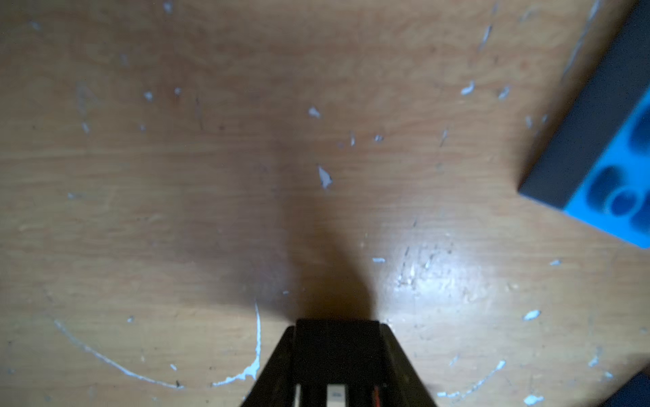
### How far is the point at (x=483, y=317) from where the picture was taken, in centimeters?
10.3 cm

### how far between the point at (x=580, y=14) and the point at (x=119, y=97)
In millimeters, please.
145 mm

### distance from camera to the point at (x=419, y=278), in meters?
0.096 m

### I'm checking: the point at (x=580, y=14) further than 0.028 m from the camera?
yes

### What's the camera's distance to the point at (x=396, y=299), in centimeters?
10.0 cm

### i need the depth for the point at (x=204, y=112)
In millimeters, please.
76 mm

